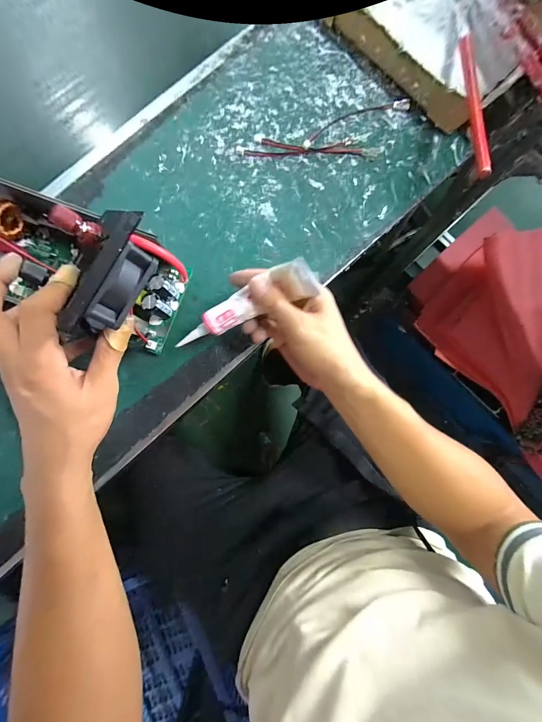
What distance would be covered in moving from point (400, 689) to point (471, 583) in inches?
7.06

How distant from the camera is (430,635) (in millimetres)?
241

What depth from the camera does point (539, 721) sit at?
0.530 feet

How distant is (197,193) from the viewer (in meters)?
0.33

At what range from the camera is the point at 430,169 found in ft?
1.09

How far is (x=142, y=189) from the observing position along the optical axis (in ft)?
1.07

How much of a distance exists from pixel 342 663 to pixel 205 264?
398 millimetres

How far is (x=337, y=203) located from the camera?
12.78 inches

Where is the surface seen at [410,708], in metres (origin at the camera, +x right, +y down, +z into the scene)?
(0.099, 0.248, 0.203)

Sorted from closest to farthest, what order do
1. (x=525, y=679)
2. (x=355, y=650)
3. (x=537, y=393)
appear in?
(x=525, y=679)
(x=355, y=650)
(x=537, y=393)

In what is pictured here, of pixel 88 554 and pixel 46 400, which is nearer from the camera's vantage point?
pixel 46 400

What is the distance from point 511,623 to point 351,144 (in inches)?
18.55

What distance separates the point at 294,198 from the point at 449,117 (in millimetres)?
196

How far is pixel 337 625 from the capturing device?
280 millimetres

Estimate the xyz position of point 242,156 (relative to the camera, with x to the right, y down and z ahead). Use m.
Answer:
(-0.032, -0.229, 0.326)

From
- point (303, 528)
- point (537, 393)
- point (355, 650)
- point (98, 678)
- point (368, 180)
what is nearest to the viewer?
point (98, 678)

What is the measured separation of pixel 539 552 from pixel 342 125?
0.49m

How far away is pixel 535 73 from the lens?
1.002 ft

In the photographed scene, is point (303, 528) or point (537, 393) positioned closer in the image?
point (303, 528)

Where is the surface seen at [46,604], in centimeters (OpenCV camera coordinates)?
(-16.1, 17.4, 20.6)

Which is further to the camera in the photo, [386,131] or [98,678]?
[386,131]

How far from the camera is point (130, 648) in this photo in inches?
9.50

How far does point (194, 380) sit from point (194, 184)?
0.718 ft
